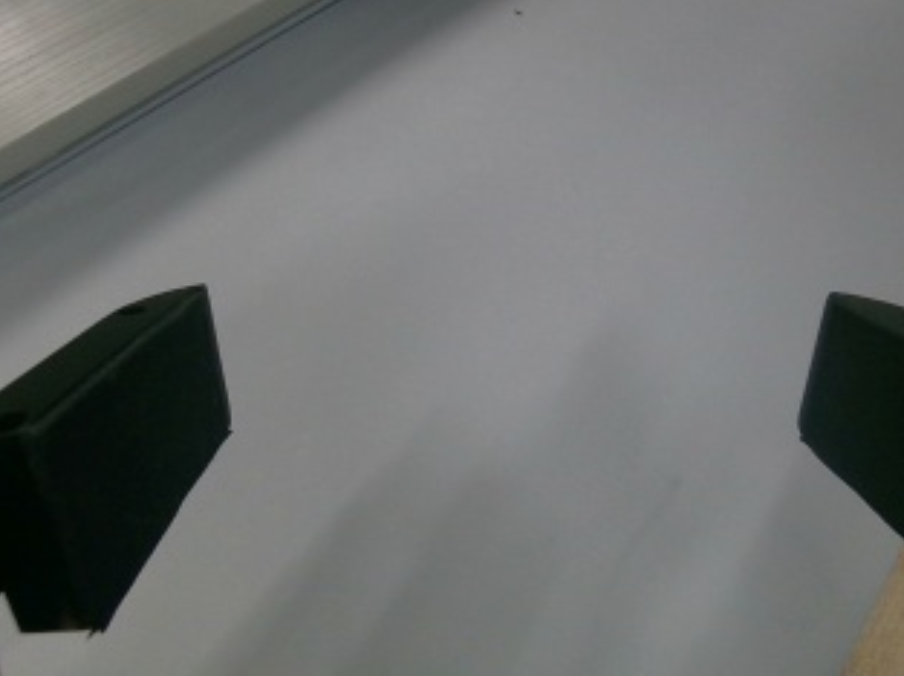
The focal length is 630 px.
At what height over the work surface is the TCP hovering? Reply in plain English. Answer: The drop is 4.2 cm.
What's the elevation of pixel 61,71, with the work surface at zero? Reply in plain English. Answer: It's 1.5 cm up.
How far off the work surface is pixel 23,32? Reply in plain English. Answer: It's 1.5 cm up.
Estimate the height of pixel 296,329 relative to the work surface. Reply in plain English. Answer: It's 0.0 cm up.
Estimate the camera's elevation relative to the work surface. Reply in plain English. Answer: The camera is at 13.7 cm.
